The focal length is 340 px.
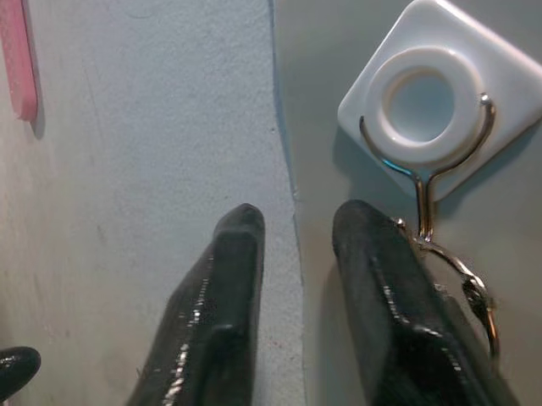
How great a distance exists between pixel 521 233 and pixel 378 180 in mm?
37

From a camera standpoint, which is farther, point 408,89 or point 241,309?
point 408,89

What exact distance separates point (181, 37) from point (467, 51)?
137 millimetres

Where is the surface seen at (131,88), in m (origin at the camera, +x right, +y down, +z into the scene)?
(-0.089, -0.071, 0.219)

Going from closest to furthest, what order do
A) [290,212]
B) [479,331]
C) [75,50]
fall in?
[479,331] → [290,212] → [75,50]

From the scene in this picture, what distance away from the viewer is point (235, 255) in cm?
7.2

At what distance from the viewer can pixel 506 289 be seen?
0.258 ft

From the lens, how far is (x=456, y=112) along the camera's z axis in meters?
0.08

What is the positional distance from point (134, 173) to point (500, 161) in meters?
0.21

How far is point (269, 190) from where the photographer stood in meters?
0.14

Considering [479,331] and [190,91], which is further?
[190,91]

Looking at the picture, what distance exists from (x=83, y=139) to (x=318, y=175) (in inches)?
10.43

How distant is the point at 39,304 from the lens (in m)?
0.58

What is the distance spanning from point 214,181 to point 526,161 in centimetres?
12.3

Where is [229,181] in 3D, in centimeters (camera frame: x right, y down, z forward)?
(-1.9, -0.8, 15.7)

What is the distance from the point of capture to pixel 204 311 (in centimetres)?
6.1

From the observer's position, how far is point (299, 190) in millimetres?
125

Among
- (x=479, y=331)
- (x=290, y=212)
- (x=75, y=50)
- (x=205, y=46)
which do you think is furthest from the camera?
(x=75, y=50)

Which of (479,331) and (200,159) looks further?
(200,159)

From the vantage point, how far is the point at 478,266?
0.08m

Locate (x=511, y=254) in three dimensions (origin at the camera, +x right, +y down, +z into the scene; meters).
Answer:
(0.054, 0.012, 0.077)

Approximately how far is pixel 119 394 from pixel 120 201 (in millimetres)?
194

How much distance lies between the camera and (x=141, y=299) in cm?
25.1
